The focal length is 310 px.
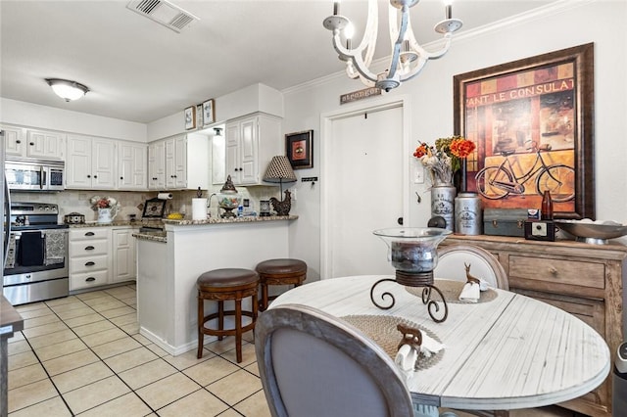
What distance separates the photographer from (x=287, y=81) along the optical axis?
3352mm

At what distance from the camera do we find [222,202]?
305cm

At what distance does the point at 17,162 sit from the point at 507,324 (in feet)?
17.8

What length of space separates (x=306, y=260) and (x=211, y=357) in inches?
53.4

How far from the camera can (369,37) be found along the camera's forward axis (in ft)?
4.94

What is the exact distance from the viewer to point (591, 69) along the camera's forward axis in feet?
6.26

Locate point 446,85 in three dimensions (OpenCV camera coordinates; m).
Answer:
(1.07, -0.99, 2.47)

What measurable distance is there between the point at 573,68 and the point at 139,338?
3941 millimetres

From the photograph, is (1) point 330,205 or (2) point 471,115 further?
(1) point 330,205

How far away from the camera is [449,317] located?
113 cm

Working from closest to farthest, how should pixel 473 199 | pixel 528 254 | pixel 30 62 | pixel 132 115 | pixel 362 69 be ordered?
pixel 362 69 < pixel 528 254 < pixel 473 199 < pixel 30 62 < pixel 132 115

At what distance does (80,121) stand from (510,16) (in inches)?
208

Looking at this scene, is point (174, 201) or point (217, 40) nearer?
point (217, 40)

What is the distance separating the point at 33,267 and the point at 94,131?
6.73 ft

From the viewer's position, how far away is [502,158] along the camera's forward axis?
7.29 ft

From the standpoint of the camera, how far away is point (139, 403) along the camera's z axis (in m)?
1.86

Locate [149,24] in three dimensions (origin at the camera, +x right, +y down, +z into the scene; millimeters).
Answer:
(-1224, -1371, 2287)

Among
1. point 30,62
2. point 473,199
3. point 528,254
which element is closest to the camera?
point 528,254

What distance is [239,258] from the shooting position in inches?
115

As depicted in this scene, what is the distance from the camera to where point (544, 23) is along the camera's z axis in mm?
2072

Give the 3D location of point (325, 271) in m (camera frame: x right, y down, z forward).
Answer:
(0.13, 0.67, 3.23)

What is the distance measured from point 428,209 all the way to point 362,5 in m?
1.59

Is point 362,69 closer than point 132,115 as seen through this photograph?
Yes
